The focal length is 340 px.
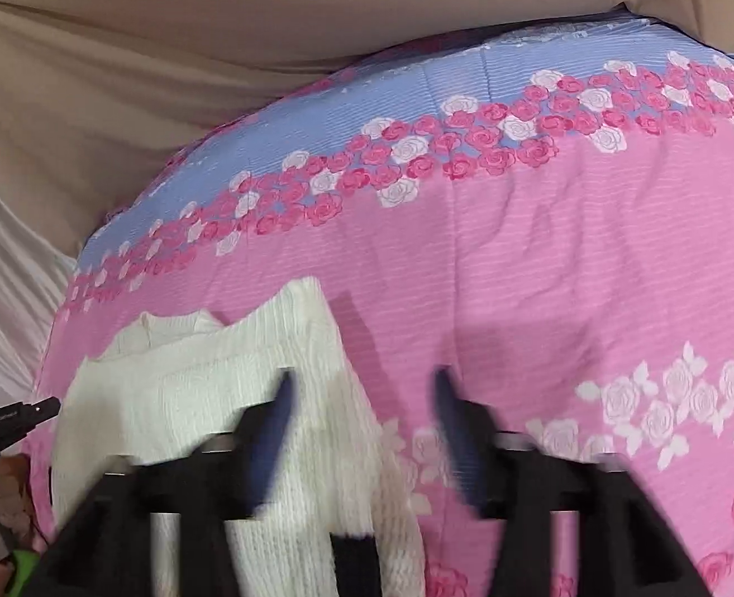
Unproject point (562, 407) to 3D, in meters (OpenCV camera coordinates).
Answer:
(0.105, 0.059, 0.157)

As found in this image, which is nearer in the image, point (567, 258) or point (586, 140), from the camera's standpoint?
point (567, 258)

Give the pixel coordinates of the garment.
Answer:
(194,407)

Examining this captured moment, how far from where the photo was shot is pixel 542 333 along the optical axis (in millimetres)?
180

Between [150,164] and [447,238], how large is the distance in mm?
730

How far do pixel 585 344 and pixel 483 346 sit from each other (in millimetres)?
62

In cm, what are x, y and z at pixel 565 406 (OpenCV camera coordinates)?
(10.6, 5.9, 15.6)

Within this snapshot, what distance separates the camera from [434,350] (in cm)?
20.5

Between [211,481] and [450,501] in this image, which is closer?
[211,481]

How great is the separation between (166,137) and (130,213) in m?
0.18

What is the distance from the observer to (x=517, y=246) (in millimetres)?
214

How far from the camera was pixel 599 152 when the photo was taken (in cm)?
21.5

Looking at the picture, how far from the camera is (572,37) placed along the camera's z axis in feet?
0.94

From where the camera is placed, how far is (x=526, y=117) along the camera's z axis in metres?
0.26

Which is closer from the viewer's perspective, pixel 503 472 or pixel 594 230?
pixel 503 472

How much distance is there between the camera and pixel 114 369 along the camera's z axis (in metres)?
0.29

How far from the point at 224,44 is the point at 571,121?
48.9 centimetres

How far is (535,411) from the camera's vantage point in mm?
163
